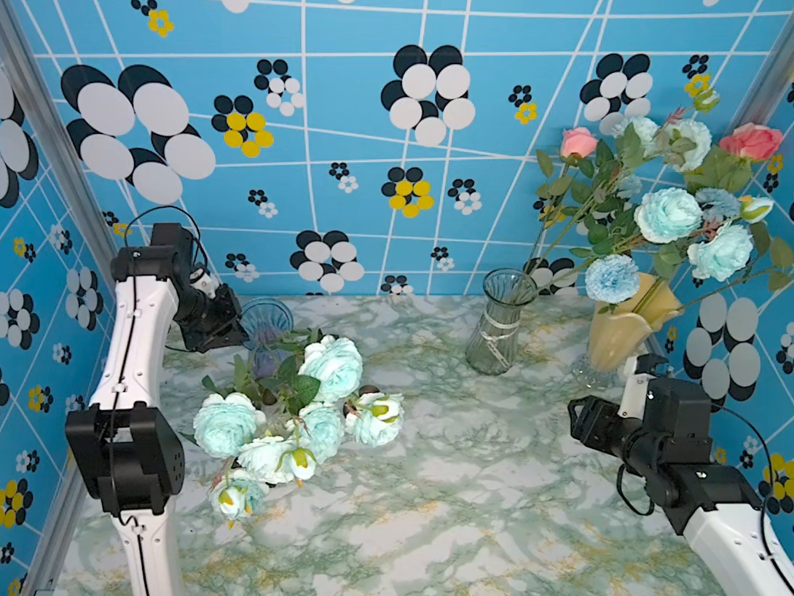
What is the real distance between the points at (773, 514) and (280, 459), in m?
0.853
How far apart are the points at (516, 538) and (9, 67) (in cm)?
110.7
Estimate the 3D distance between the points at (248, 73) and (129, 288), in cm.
47.1
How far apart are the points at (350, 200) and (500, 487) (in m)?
0.615
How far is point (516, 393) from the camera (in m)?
1.082
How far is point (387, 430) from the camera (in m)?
0.622
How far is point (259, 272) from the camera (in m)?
1.209
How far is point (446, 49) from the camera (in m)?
0.847
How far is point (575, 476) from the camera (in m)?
0.959
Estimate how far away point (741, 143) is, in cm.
87.7
